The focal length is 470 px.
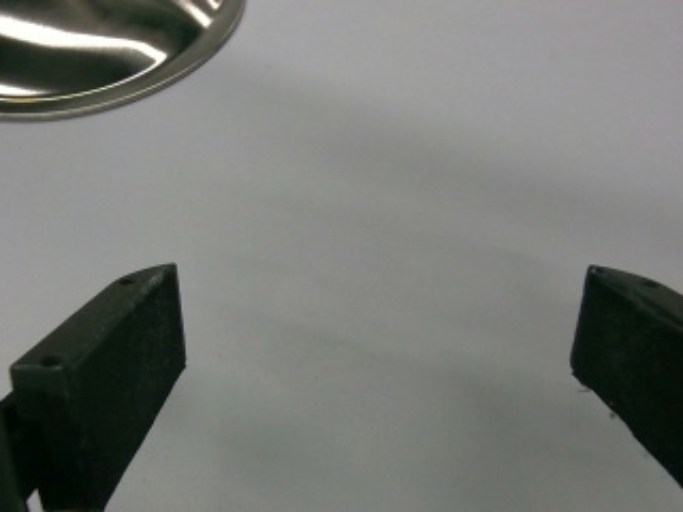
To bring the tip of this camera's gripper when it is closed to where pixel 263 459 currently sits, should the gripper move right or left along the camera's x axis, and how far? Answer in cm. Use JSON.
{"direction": "left", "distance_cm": 2.6}

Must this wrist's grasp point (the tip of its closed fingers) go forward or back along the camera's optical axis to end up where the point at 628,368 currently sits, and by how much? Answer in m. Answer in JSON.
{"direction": "back", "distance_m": 0.037}

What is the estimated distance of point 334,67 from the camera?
17.8 centimetres

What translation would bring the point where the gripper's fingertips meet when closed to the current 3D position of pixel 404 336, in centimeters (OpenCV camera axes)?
(0.9, 1.5, 1.1)

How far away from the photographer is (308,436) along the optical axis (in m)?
0.110

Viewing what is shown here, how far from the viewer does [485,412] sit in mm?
113

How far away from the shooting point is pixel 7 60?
0.175 meters

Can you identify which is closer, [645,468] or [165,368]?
[165,368]

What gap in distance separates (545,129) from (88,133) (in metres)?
0.159

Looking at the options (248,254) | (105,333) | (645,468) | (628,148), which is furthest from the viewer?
(628,148)

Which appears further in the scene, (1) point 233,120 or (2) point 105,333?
(1) point 233,120

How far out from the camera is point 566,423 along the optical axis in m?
0.112

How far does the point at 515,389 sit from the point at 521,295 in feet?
0.088

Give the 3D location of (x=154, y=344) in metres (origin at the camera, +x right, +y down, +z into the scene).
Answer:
(-0.031, 0.015, 0.077)

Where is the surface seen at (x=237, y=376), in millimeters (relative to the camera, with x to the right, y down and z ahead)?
(-26, 31, 117)

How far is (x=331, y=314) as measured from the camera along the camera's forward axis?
0.126 metres

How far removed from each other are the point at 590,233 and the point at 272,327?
0.098 meters

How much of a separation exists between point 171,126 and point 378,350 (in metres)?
0.107

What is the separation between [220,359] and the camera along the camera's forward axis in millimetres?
120

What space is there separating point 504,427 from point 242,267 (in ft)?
0.265

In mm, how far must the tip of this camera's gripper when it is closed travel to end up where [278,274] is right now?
32

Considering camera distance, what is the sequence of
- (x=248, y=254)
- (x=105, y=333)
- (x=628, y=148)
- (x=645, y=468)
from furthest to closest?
(x=628, y=148)
(x=248, y=254)
(x=645, y=468)
(x=105, y=333)

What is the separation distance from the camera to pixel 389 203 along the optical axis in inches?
5.71

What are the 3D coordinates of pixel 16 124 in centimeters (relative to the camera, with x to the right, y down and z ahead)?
(-11.6, -4.7, 16.2)

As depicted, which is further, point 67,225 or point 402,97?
point 402,97

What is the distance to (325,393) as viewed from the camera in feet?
0.378

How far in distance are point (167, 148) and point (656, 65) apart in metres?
0.187
